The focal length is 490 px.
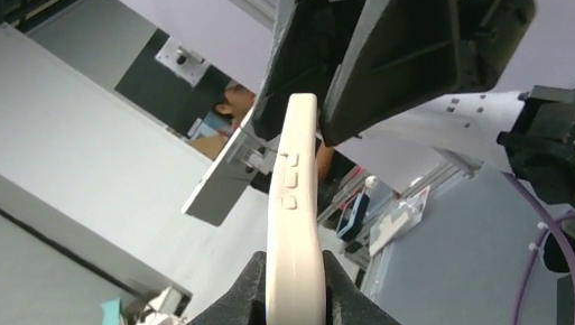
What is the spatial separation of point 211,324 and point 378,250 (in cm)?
89.7

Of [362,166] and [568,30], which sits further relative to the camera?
[362,166]

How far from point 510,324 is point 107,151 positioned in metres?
2.664

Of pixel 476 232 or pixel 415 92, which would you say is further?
pixel 476 232

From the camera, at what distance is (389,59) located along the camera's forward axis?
0.743ft

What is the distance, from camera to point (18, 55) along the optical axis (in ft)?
9.658

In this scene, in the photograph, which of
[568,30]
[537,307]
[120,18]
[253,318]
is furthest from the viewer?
[120,18]

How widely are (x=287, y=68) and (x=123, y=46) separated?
3.525 m

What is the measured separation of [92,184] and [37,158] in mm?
313

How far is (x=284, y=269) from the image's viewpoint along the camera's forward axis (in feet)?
0.317

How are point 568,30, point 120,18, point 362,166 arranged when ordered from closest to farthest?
point 568,30
point 362,166
point 120,18

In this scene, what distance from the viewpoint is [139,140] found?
2.939 m

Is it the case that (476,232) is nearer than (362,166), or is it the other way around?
(476,232)

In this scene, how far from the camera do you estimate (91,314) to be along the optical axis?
2608 mm

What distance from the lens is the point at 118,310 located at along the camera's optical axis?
8.202ft

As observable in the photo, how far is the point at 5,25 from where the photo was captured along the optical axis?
3.023 metres

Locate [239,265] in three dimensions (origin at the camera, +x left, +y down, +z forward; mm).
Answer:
(274, 588, 2748)

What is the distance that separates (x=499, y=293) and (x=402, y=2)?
1.472ft

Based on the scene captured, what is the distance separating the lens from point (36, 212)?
2654mm

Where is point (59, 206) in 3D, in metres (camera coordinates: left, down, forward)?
(1.201, 0.237, 2.579)

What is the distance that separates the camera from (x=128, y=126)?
296.4 cm

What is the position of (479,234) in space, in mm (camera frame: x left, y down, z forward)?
(-273, 103, 679)

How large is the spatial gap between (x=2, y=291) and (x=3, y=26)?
5.196 ft
